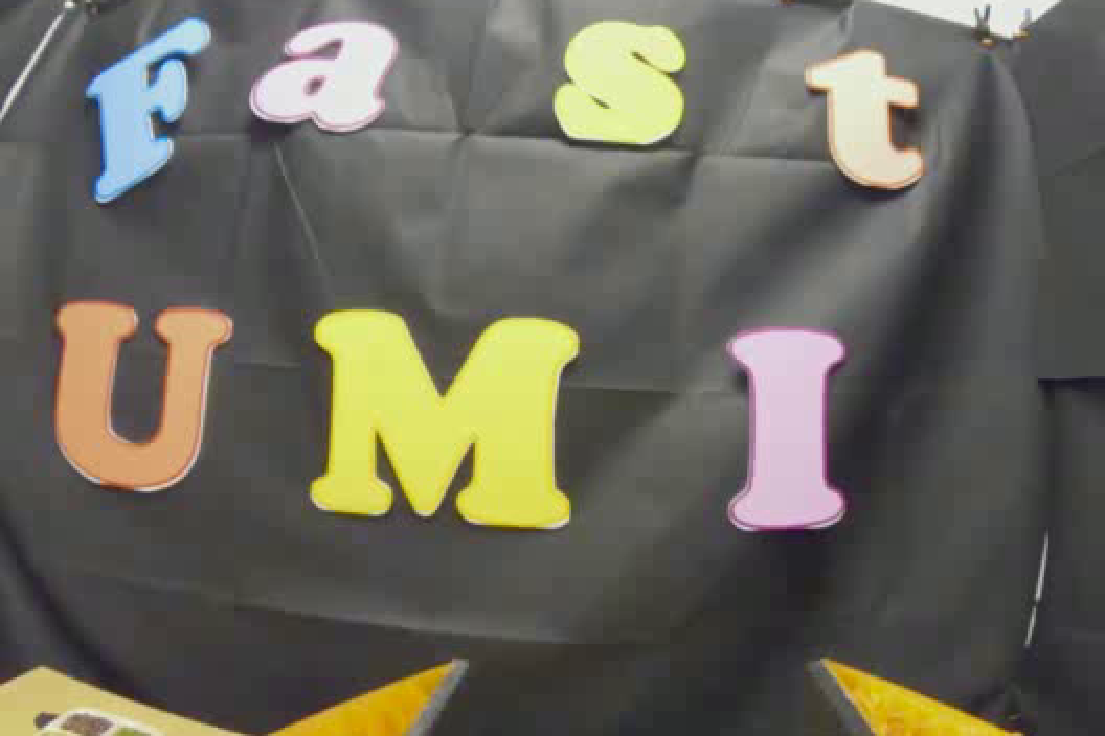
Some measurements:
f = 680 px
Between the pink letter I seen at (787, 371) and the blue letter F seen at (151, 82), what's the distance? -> 122.7 cm
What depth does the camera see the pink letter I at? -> 91.5 cm
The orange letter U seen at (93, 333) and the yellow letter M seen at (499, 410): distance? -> 69.6 cm
